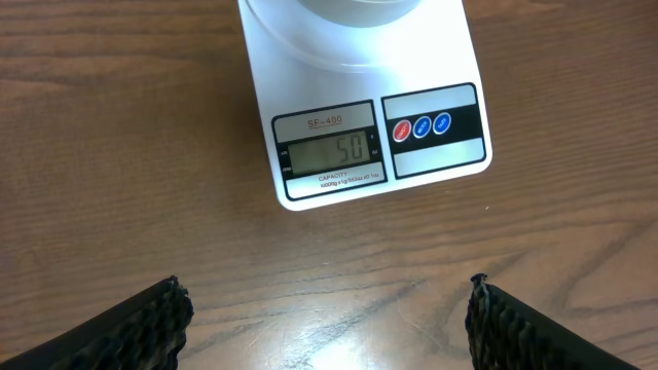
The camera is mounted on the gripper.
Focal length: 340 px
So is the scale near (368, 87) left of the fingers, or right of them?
Right
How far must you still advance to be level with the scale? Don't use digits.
Fifteen centimetres
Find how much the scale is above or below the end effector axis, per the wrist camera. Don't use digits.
Up three centimetres
